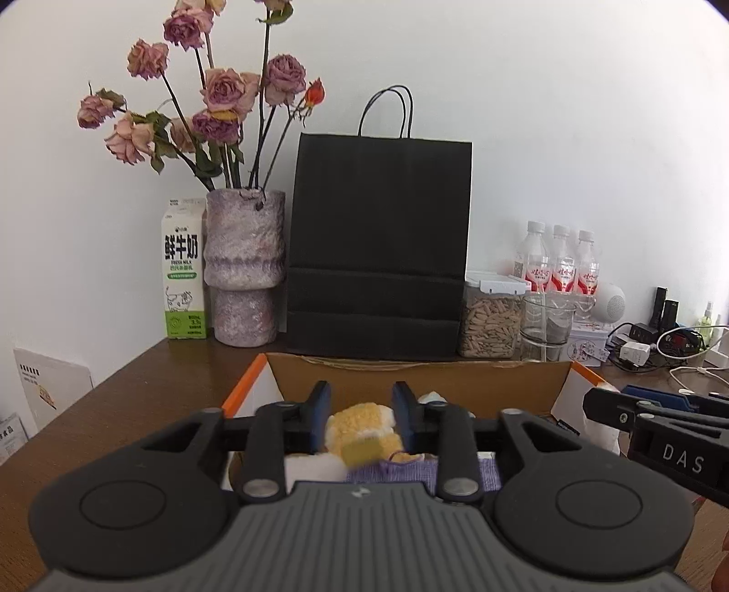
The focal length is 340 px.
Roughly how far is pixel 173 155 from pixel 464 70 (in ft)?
1.739

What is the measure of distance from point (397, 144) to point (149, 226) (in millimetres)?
503

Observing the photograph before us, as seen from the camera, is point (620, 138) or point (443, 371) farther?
point (620, 138)

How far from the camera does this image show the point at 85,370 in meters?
0.657

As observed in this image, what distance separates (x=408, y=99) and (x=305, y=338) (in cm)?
45.2

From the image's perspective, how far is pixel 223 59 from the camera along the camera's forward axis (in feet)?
1.647

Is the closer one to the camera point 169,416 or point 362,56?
point 169,416

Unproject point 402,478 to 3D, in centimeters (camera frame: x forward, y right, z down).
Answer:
(17.5, 2.3, 9.8)

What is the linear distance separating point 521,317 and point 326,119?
0.467 meters

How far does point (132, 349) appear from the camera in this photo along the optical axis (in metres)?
0.640

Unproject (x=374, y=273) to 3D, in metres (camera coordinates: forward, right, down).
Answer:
(0.484, 0.017, -0.046)

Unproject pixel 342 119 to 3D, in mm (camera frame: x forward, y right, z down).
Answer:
(536, -34, -326)

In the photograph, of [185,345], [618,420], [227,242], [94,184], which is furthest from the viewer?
[94,184]

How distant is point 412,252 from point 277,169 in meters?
0.282

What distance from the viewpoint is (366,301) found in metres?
0.492

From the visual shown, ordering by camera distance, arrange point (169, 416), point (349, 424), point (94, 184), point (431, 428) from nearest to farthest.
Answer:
point (431, 428), point (349, 424), point (169, 416), point (94, 184)

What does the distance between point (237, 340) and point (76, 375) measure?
610mm

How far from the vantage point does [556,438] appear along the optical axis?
7.6 cm

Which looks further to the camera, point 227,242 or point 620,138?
point 620,138

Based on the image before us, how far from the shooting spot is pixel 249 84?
350 mm

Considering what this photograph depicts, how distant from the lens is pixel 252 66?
19.99 inches

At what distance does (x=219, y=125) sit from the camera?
0.360 meters

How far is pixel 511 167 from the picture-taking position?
0.552 m
